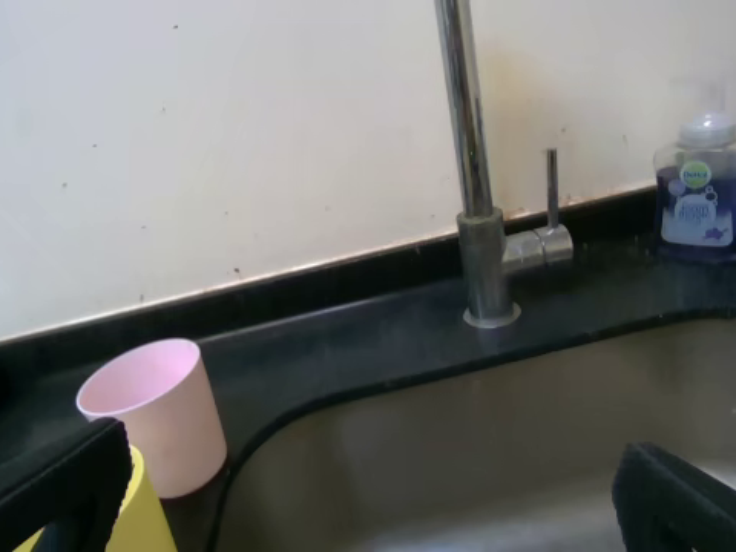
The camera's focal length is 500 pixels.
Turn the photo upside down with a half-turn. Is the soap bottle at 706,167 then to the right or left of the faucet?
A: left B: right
A
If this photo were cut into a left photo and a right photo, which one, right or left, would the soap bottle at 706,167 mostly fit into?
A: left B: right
B
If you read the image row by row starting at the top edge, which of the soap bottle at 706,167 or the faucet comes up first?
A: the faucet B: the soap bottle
B
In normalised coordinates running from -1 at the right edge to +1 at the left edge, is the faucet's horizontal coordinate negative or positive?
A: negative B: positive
A
